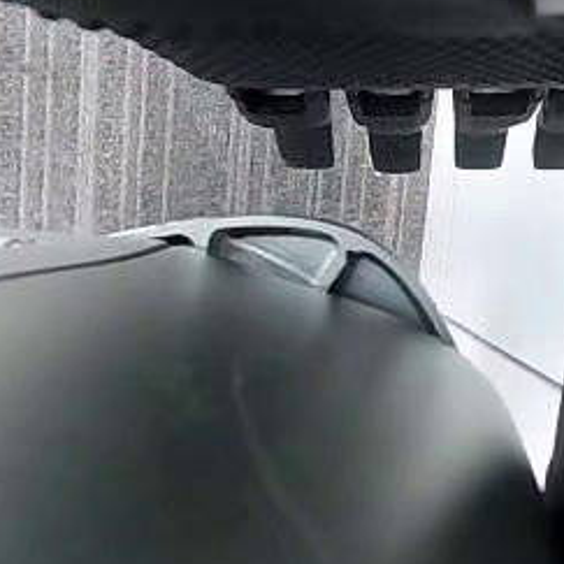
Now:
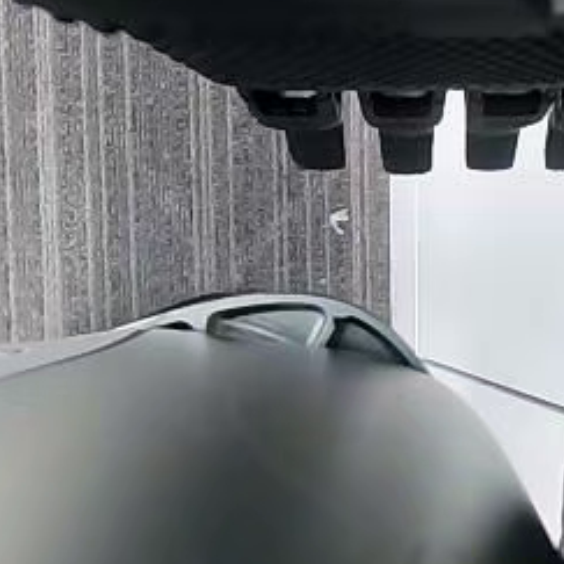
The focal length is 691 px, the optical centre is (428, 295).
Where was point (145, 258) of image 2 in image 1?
[179, 178]
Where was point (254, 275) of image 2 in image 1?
[287, 208]
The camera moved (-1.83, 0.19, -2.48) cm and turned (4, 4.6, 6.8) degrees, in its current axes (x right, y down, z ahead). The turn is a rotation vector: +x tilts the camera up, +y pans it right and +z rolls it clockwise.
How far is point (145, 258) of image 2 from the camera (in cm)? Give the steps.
In image 1: (179, 178)
Lens distortion: small
Without the rotation = (179, 178) rotated by (-4, -4.6, -6.8) degrees = (107, 258)
Shift in x = 107 - 145 = -38 px
Pixels from centre = 107 - 428 = -321 px
Depth = (focal length · move right - pixels from centre · move ahead) / shift = (691 · (-1.83) - (-321) · (-2.48)) / (-38) = (-1264.53 - 796.08) / (-38) = -2060.61 / (-38) = 54.2 cm
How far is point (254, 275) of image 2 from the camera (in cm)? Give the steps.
In image 1: (287, 208)
Lens distortion: small
Without the rotation = (287, 208) rotated by (-4, -4.6, -6.8) degrees = (223, 276)
Shift in x = 223 - 254 = -31 px
Pixels from centre = 223 - 428 = -205 px
Depth = (focal length · move right - pixels from centre · move ahead) / shift = (691 · (-1.83) - (-205) · (-2.48)) / (-31) = (-1264.53 - 508.4) / (-31) = -1772.93 / (-31) = 57.2 cm
